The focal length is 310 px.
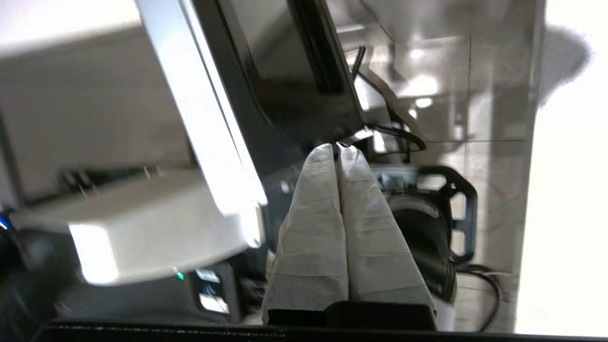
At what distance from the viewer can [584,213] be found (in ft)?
1.118

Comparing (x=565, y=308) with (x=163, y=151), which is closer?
(x=565, y=308)

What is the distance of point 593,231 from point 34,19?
0.955 m

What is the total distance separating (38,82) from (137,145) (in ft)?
1.151

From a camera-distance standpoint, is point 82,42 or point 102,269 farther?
point 82,42

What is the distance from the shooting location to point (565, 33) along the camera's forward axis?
30.8 centimetres

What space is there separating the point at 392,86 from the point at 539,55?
0.814 meters

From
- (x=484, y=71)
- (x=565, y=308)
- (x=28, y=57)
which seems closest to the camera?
(x=565, y=308)

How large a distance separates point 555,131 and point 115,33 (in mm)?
658

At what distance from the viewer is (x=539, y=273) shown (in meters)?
0.374

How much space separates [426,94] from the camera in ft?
3.525

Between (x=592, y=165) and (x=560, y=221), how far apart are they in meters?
0.070

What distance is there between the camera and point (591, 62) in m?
0.307

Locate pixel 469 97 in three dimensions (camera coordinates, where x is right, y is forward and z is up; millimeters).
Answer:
(555, 1032, 251)

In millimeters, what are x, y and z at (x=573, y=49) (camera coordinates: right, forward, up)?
(273, 309, 125)

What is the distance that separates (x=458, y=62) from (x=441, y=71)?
55 mm

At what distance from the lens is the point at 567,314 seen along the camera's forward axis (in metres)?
0.370

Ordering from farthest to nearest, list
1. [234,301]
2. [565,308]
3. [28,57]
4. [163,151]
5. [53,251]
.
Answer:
1. [163,151]
2. [28,57]
3. [234,301]
4. [565,308]
5. [53,251]

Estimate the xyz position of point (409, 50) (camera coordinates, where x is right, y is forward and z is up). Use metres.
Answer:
(0.356, 1.046, 0.417)

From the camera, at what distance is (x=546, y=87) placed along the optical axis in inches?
12.80

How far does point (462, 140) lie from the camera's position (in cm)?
107.5

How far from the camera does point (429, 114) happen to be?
1.094m

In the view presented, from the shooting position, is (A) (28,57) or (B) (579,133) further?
(A) (28,57)
